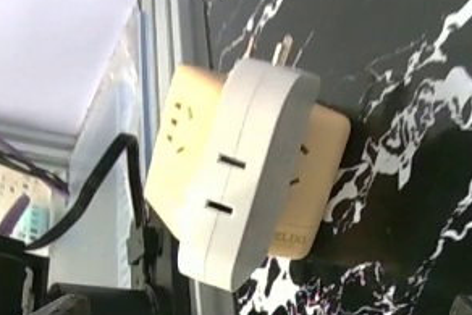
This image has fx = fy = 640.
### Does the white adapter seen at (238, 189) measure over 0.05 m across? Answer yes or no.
No

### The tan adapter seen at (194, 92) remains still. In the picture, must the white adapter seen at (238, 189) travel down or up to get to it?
Up

